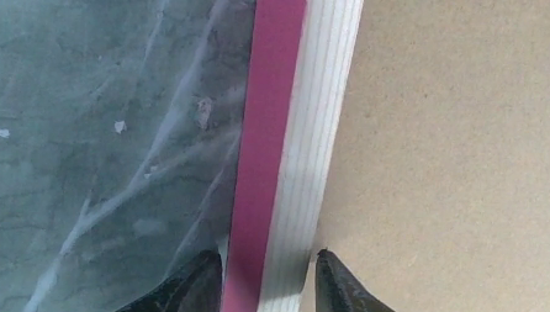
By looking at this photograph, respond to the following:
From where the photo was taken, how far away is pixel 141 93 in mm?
118

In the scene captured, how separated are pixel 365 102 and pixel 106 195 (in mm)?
69

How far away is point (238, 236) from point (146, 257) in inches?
0.99

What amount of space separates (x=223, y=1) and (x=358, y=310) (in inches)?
2.78

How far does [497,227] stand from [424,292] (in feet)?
0.13

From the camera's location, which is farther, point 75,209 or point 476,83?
point 476,83

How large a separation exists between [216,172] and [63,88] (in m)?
0.04

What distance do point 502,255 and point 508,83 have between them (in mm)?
85

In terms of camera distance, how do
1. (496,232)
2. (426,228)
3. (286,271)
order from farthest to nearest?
(496,232) > (426,228) > (286,271)

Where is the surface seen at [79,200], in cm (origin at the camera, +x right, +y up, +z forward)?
(-4.5, -1.0, 12.2)

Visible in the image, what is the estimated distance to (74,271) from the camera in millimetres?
130

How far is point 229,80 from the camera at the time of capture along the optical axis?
5.03 inches

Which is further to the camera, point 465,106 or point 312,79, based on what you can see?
point 465,106

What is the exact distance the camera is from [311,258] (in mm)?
159

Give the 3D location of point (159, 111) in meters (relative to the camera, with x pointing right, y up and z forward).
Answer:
(-0.026, 0.010, 0.122)

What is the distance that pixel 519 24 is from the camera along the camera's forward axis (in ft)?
0.51

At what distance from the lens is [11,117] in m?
0.11

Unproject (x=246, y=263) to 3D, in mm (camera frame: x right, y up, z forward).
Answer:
(-8, -30, 145)

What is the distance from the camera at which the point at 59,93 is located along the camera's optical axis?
10.9 cm

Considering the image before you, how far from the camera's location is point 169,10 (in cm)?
11.3

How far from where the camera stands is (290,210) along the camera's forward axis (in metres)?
0.14

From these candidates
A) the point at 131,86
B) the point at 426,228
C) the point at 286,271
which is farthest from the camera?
the point at 426,228

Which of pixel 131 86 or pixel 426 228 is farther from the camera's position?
pixel 426 228
